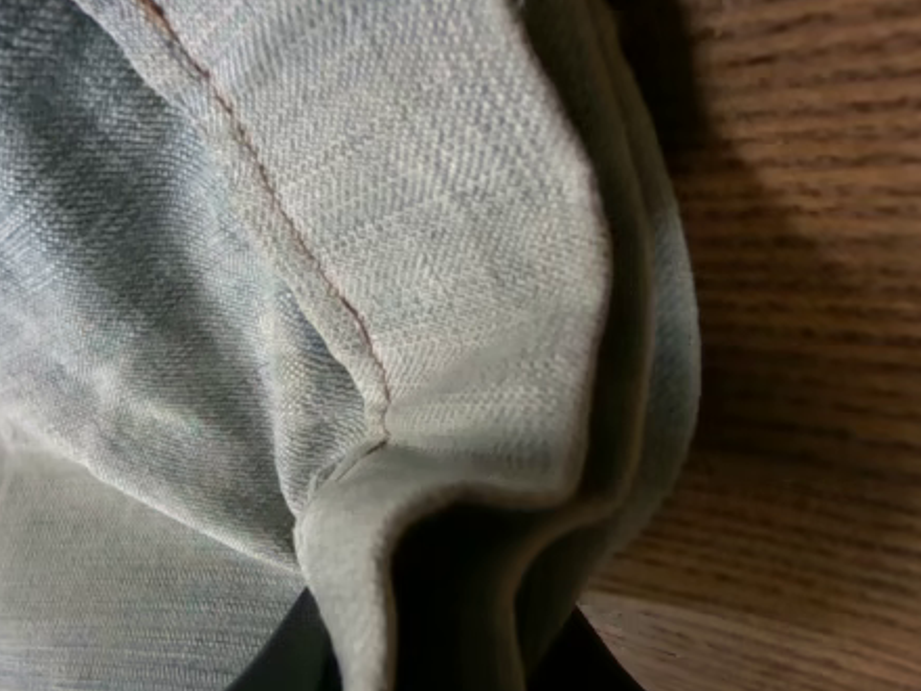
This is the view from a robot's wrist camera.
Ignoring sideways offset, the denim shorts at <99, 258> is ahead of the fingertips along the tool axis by 19 millimeters.
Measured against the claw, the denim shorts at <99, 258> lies left.
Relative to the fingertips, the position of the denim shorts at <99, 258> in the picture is higher.
